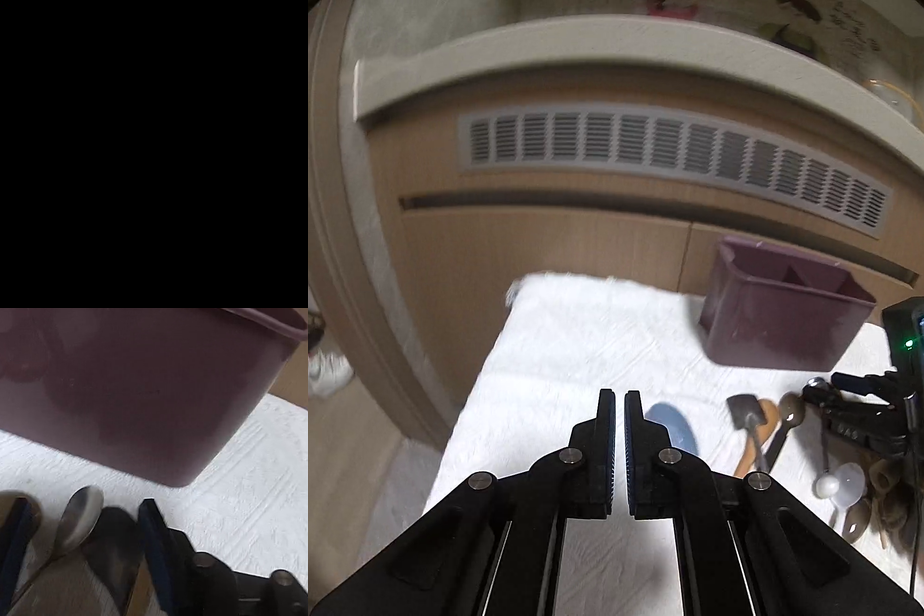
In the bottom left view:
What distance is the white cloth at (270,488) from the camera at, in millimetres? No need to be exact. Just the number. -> 178
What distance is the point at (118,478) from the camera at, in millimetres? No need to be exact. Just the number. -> 150
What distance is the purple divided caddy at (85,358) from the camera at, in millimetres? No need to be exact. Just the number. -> 95
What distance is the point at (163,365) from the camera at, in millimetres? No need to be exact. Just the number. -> 94
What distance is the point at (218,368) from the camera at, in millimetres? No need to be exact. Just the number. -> 92
